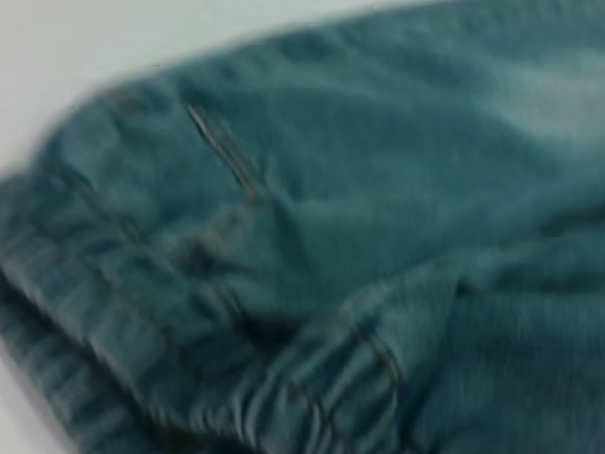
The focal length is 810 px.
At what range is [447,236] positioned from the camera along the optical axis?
0.310m

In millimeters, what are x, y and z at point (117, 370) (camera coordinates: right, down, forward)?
(-52, 41, 228)

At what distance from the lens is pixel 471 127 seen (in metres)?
0.386

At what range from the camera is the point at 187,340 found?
23.6 centimetres

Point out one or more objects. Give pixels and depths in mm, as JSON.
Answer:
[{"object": "gathered waist", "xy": [129, 362], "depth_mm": 229}]

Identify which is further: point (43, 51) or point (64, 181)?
point (43, 51)

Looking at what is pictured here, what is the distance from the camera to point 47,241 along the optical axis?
0.255m

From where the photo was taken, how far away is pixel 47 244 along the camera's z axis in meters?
0.255

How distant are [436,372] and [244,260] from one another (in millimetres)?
71

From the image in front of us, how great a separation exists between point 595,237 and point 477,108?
104 mm

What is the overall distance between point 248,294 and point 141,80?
129 mm

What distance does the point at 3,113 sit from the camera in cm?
31.8

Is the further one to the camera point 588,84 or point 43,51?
point 588,84

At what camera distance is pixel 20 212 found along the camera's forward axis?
0.261 metres

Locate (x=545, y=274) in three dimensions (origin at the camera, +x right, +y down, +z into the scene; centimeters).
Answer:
(9.0, 1.8, 30.4)

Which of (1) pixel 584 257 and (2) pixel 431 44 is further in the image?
(2) pixel 431 44

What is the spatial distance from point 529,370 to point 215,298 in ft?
0.340

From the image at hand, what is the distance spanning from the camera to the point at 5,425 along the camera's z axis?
0.746 feet
